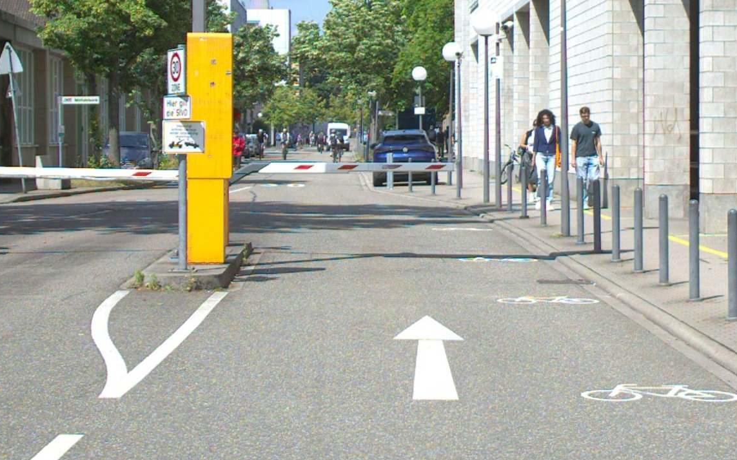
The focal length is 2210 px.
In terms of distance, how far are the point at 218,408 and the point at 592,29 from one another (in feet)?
113

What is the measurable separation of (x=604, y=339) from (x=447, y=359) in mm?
1882

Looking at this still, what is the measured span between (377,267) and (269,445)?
1292 centimetres

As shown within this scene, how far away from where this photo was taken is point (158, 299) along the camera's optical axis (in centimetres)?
1865

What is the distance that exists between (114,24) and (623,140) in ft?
74.6

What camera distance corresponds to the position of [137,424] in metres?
11.1

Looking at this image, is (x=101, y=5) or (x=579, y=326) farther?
(x=101, y=5)

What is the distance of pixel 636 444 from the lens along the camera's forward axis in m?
10.7

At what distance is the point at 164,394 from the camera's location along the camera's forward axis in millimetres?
12346

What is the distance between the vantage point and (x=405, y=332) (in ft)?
52.5

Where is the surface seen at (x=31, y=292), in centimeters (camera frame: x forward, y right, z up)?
(1944, -295, -54)

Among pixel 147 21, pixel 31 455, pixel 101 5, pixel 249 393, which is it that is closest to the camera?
pixel 31 455

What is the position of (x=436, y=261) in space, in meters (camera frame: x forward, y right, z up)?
(24.58, 0.76, -0.35)

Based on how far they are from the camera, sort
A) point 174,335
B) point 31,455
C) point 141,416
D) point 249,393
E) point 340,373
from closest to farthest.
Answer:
point 31,455 → point 141,416 → point 249,393 → point 340,373 → point 174,335

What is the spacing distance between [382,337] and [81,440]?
5.46 meters

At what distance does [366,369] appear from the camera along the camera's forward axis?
540 inches

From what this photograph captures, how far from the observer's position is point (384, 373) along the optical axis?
529 inches

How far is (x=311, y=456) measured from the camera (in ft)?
33.6

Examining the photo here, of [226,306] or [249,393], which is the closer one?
[249,393]

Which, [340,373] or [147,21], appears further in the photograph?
[147,21]

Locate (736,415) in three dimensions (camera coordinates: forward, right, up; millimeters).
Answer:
(11715, 1947, -978)

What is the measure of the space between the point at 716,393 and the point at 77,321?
5800mm

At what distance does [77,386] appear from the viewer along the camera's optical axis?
12.7 meters
